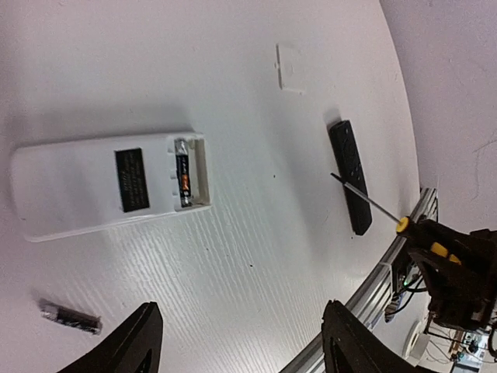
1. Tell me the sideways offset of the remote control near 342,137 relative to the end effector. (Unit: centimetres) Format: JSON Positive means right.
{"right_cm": 11.8}
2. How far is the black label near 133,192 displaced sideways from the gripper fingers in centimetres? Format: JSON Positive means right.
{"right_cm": -6.5}
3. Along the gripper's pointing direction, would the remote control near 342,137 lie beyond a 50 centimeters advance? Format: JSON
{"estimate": false}
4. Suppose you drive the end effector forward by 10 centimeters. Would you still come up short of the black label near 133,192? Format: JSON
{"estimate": false}
